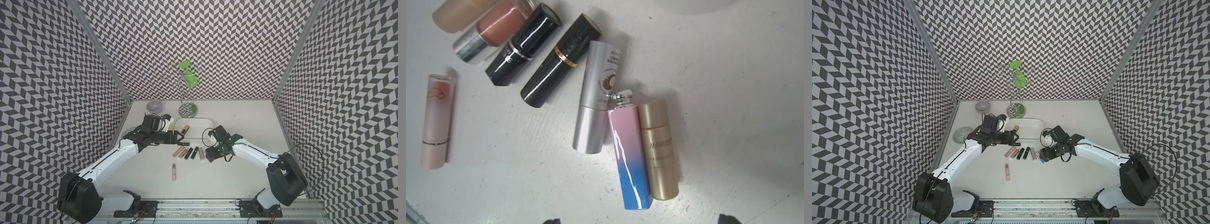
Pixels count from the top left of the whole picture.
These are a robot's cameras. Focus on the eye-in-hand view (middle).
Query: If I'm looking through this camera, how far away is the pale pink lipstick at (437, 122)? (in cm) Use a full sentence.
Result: Seen from the camera, the pale pink lipstick at (437, 122) lies at a depth of 19.7 cm.
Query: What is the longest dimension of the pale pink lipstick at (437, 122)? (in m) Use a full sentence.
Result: A ruler laid along the pale pink lipstick at (437, 122) would read about 0.092 m.
